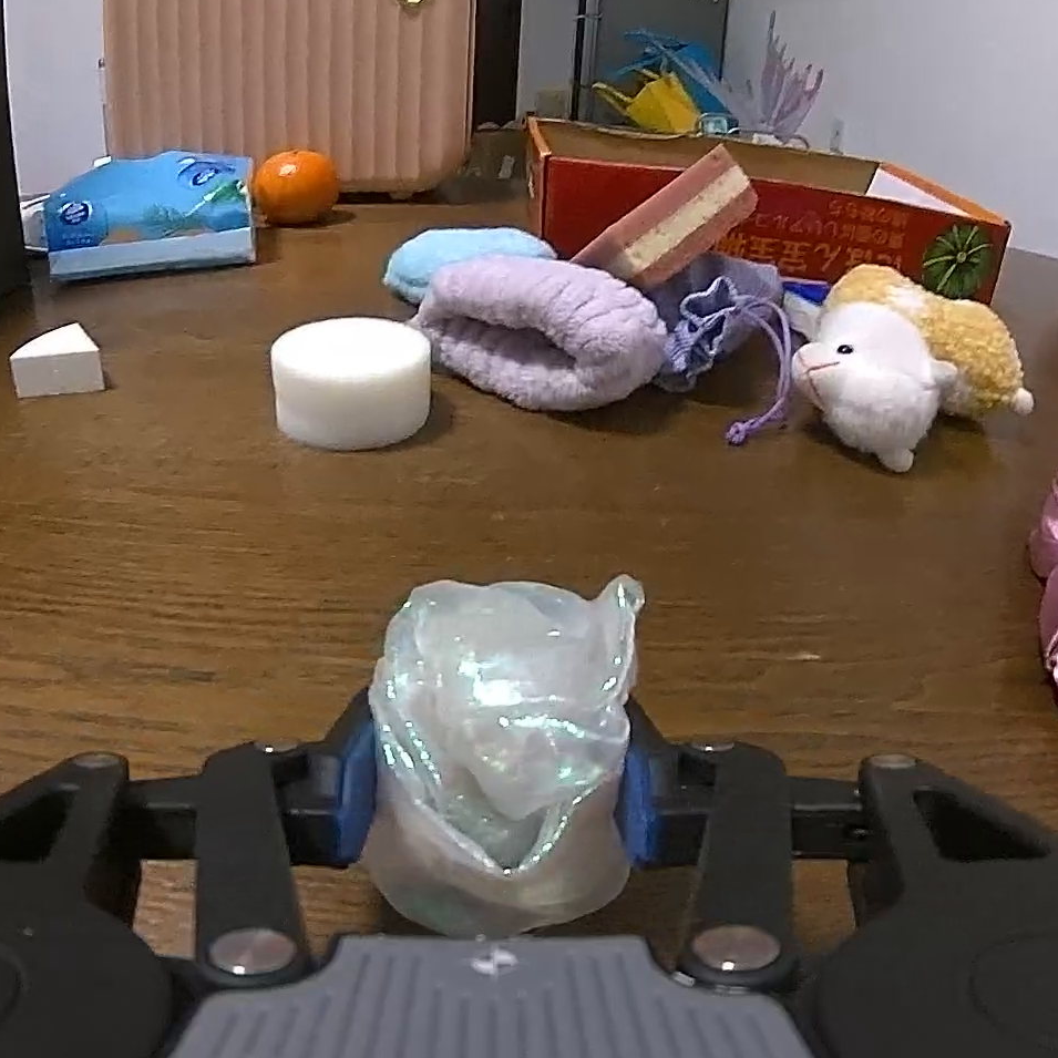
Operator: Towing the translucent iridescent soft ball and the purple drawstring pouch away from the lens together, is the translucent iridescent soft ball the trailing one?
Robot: yes
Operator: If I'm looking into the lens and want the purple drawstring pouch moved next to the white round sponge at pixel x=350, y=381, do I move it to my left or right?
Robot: right
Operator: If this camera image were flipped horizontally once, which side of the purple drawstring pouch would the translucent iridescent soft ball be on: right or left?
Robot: right
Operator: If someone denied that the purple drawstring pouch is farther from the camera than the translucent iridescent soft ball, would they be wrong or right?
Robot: wrong
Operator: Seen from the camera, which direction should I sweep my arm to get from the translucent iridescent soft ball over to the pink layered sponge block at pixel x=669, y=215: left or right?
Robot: right
